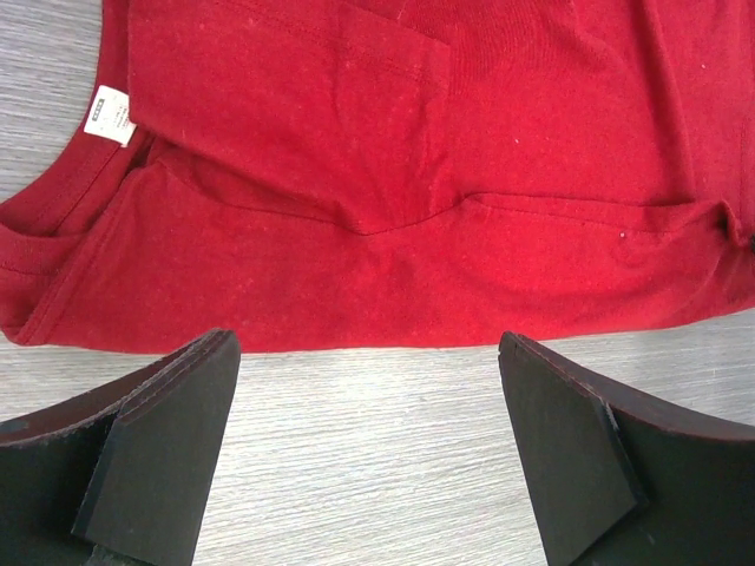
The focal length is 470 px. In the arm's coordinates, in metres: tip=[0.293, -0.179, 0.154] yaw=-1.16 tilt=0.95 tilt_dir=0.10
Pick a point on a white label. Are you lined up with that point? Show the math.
White label: pixel (109, 120)
Spot straight below the gripper: (279, 318)
Error right in the image ≈ -0.087 m
Error up in the image ≈ 0.100 m
Image right, in the arm's axes = (cos(yaw), sin(yaw)) = (cos(-1.16), sin(-1.16)) = (0.399, -0.917)
Image up, in the arm's axes = (-sin(yaw), cos(yaw)) = (0.917, 0.399)
Move = error right × image right + error up × image up = -0.087 × (0.399, -0.917) + 0.100 × (0.917, 0.399) = (0.057, 0.120) m
New position = tip + move = (0.293, -0.179) + (0.057, 0.120) = (0.350, -0.059) m
Distance to move = √(0.057² + 0.120²) = 0.133 m
Lined up (within 0.02 m)? 0.133 ≥ 0.02, so no
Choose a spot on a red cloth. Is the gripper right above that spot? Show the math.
Red cloth: pixel (358, 171)
Spot straight below the gripper: (279, 318)
Error right in the image ≈ 0.046 m
Error up in the image ≈ 0.089 m
Image right, in the arm's axes = (cos(yaw), sin(yaw)) = (cos(-1.16), sin(-1.16)) = (0.399, -0.917)
Image up, in the arm's axes = (-sin(yaw), cos(yaw)) = (0.917, 0.399)
Move = error right × image right + error up × image up = 0.046 × (0.399, -0.917) + 0.089 × (0.917, 0.399) = (0.100, -0.007) m
New position = tip + move = (0.293, -0.179) + (0.100, -0.007) = (0.393, -0.186) m
Distance to move = √(0.100² + (-0.007)²) = 0.100 m
Lined up (within 0.02 m)? 0.100 ≥ 0.02, so no
